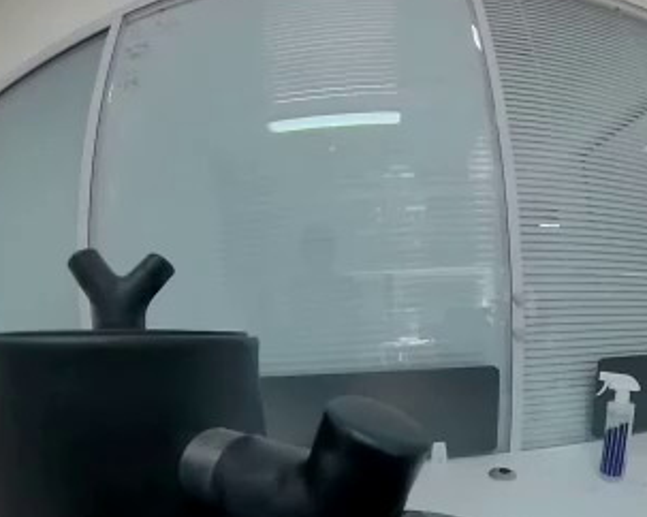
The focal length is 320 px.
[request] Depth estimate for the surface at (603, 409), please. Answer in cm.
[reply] The depth is 62.1 cm.
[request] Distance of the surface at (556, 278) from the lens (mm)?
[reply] Around 739 mm.
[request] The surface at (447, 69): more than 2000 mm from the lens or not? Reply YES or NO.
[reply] NO
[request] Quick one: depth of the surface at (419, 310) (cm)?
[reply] 79.0 cm.
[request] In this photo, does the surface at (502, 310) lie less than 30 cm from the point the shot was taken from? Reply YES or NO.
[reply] NO
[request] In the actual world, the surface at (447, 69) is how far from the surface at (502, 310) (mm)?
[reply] Around 716 mm.
